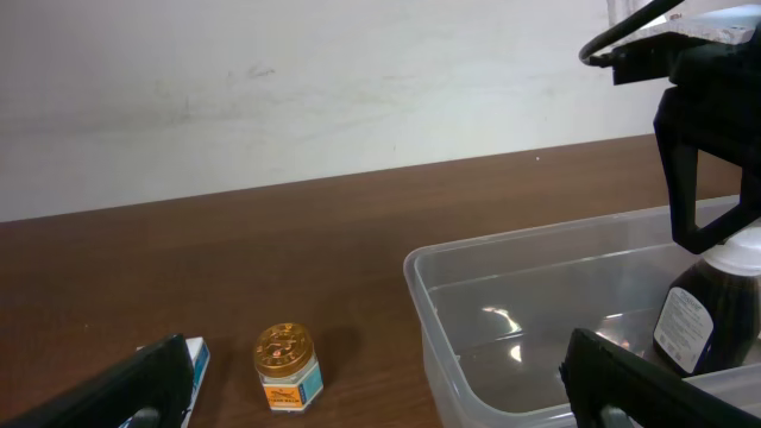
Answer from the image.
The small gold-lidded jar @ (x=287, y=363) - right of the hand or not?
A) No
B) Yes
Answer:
A) No
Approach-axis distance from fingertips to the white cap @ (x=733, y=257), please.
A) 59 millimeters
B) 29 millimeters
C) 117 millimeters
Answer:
C) 117 millimeters
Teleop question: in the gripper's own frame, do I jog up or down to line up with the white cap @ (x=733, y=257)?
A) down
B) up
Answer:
A) down
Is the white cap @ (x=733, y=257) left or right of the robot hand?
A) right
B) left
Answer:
A) right
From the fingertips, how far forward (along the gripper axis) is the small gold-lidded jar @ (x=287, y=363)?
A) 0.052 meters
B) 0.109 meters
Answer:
B) 0.109 meters
